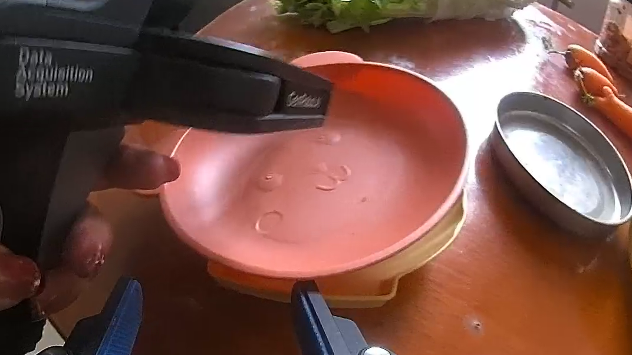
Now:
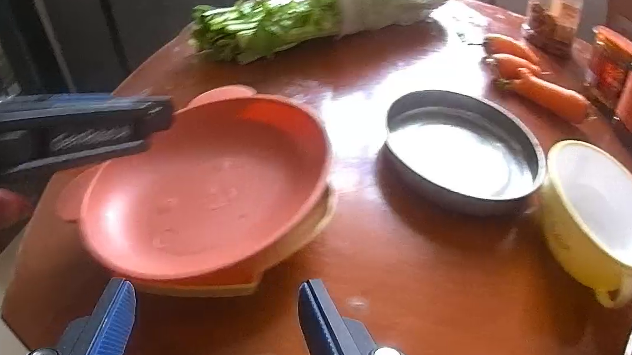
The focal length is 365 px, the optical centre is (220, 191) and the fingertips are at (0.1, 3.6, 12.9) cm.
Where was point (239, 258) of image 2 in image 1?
[370, 258]
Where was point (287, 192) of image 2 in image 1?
[418, 183]
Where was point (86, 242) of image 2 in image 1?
[176, 223]
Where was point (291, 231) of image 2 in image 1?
[428, 231]
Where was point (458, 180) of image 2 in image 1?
[563, 193]
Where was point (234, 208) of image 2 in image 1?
[349, 193]
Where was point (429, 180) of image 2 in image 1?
[545, 190]
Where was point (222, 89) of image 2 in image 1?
[326, 53]
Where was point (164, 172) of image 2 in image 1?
[263, 141]
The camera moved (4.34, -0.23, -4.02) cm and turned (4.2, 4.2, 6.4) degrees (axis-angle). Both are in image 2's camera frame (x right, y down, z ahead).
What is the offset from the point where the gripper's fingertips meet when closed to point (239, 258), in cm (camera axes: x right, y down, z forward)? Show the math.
In image 1: (370, 258)
Lens distortion: too large to triangulate
Depth by eye ≈ 15.6 cm
Right of the camera = (x − centre x) × depth / focal length = (239 − 220) × 15.6 / 365 = 0.8 cm
Down from the camera = (y − centre y) × depth / focal length = (258 − 191) × 15.6 / 365 = 2.9 cm
Offset = (right, down, depth) − fingertips = (0.8, 2.9, 15.6) − (0.1, 3.6, 12.9) = (0.7, -0.7, 2.7) cm
Between the fingers? no
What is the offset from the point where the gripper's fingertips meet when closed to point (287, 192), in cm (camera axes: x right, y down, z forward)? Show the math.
In image 1: (418, 183)
Lens distortion: too large to triangulate
Depth by eye ≈ 20.9 cm
Right of the camera = (x − centre x) × depth / focal length = (287 − 220) × 20.9 / 365 = 3.8 cm
Down from the camera = (y − centre y) × depth / focal length = (192 − 191) × 20.9 / 365 = 0.1 cm
Offset = (right, down, depth) − fingertips = (3.8, 0.1, 20.9) − (0.1, 3.6, 12.9) = (3.7, -3.5, 8.0) cm
Between the fingers? no
